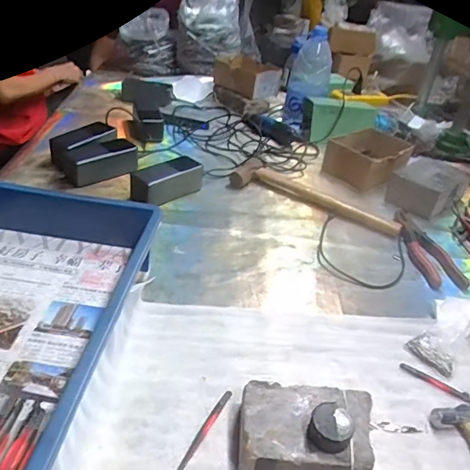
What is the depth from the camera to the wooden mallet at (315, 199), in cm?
82.6
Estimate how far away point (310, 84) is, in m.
1.105
